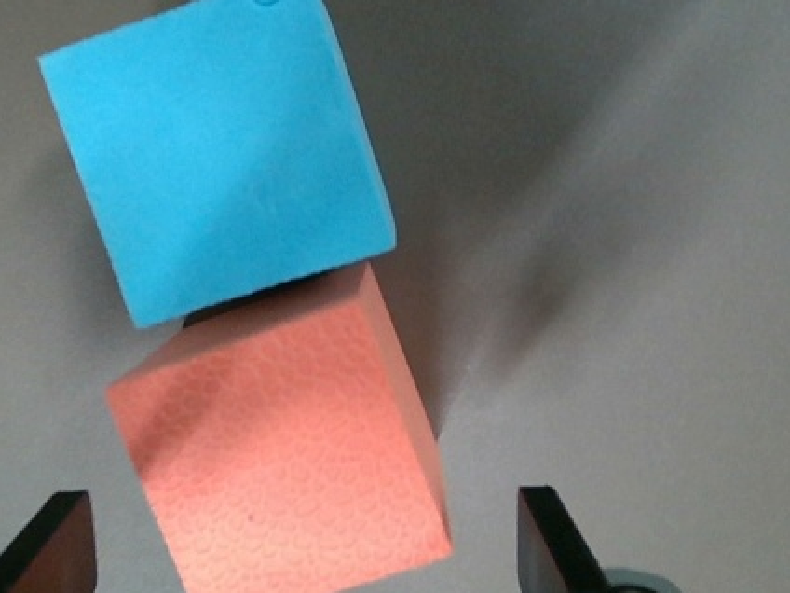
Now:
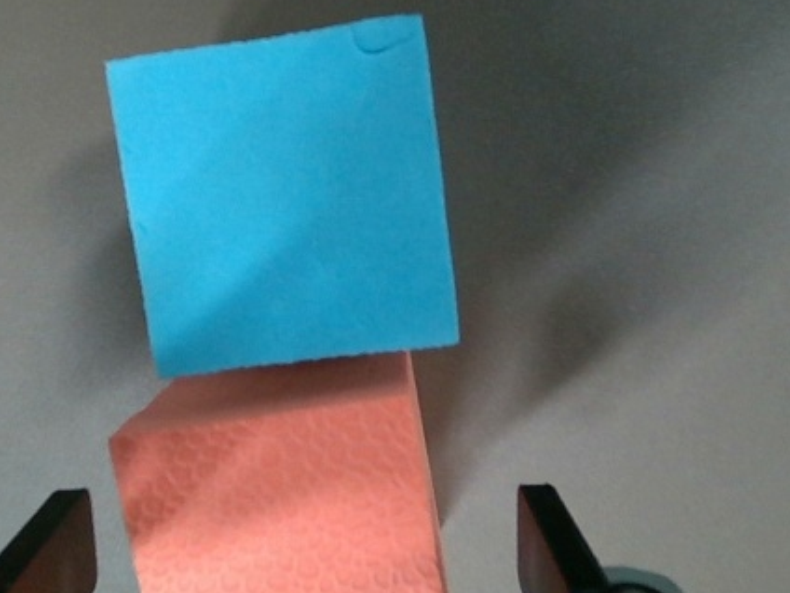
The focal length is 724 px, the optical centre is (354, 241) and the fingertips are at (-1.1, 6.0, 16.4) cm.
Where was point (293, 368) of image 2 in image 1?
[256, 299]
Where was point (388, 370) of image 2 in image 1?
[339, 286]
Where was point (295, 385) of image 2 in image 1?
[261, 315]
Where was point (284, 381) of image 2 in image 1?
[252, 314]
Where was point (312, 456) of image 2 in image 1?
[283, 372]
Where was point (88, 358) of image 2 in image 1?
[88, 344]
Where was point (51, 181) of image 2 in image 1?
[23, 189]
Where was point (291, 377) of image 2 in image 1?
[258, 310]
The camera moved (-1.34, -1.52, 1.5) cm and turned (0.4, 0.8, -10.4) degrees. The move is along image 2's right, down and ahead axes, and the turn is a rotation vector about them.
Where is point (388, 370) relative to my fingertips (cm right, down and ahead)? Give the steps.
In image 1: (339, 286)
Lens distortion: small
Without the rotation = (339, 286) rotated by (-0.4, -0.8, 10.4) degrees = (321, 287)
Disparity in y = 287 - 370 = -83 px
Pixels from centre = 287 - 241 = 46 px
Depth = (focal length * move down - pixels from centre * move ahead) / disparity = (724 * (-1.52) - 46 * 1.5) / (-83) = (-1100.48 - 69) / (-83) = -1169.48 / (-83) = 14.1 cm
Right of the camera = (x - centre x) * depth / focal length = (388 - 354) * 14.1 / 724 = 0.7 cm
Down from the camera = (y - centre y) * depth / focal length = (370 - 241) * 14.1 / 724 = 2.5 cm
Offset = (right, down, depth) - fingertips = (0.7, 2.5, 14.1) - (-1.1, 6.0, 16.4) = (1.8, -3.5, -2.3) cm
Between the fingers? no
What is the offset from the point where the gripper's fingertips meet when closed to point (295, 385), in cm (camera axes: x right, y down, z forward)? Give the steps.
In image 1: (261, 315)
Lens distortion: small
Without the rotation = (261, 315) rotated by (-0.4, -0.8, 10.4) degrees = (238, 301)
Disparity in y = 301 - 385 = -84 px
Pixels from centre = 301 - 241 = 60 px
Depth = (focal length * move down - pixels from centre * move ahead) / disparity = (724 * (-1.52) - 60 * 1.5) / (-84) = (-1100.48 - 90) / (-84) = -1190.48 / (-84) = 14.2 cm
Right of the camera = (x - centre x) * depth / focal length = (295 - 354) * 14.2 / 724 = -1.2 cm
Down from the camera = (y - centre y) * depth / focal length = (385 - 241) * 14.2 / 724 = 2.8 cm
Offset = (right, down, depth) - fingertips = (-1.2, 2.8, 14.2) - (-1.1, 6.0, 16.4) = (-0.1, -3.2, -2.2) cm
Between the fingers? no
